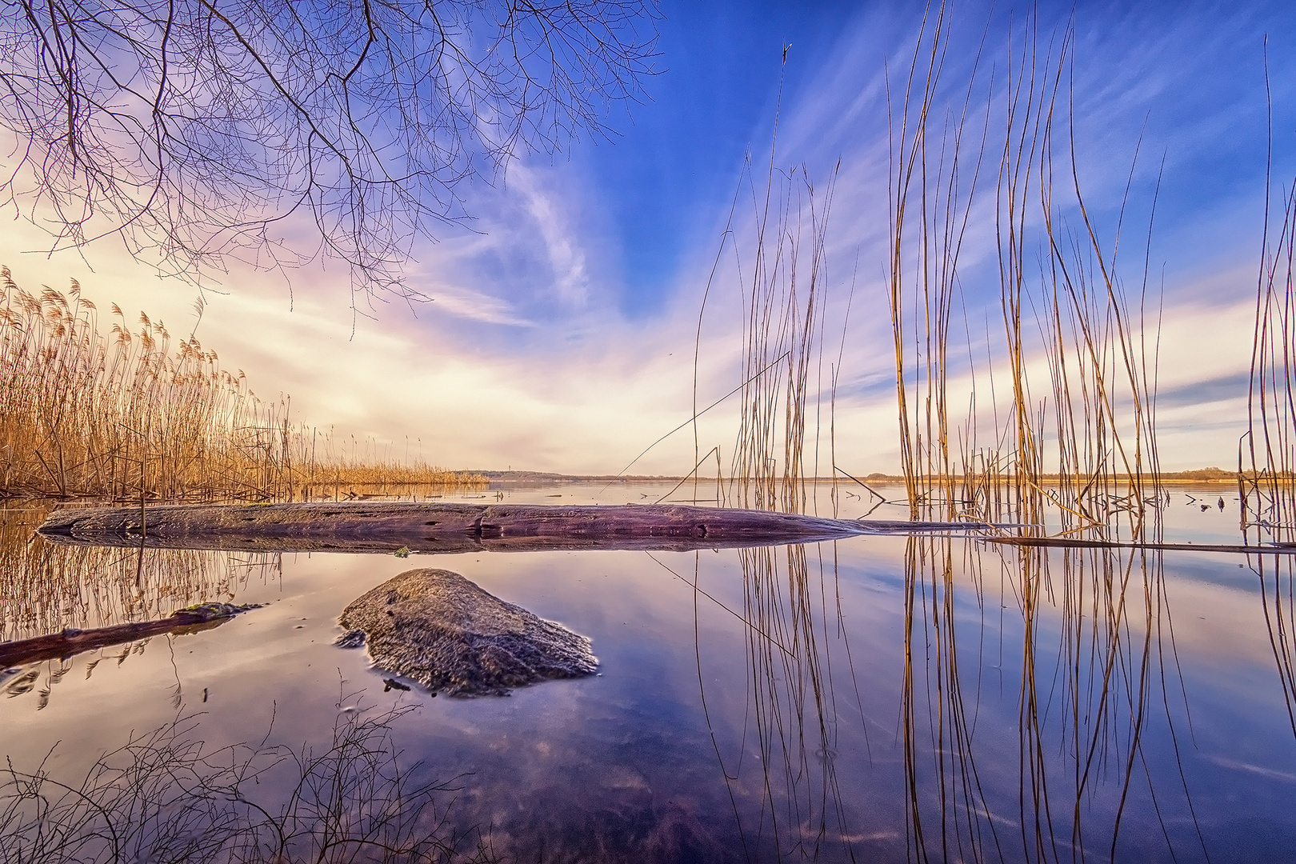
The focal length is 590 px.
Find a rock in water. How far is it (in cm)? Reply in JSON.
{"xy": [463, 636], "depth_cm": 102.8}
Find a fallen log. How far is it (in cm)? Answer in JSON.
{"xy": [453, 527], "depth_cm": 258.0}
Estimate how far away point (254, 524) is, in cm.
271.5
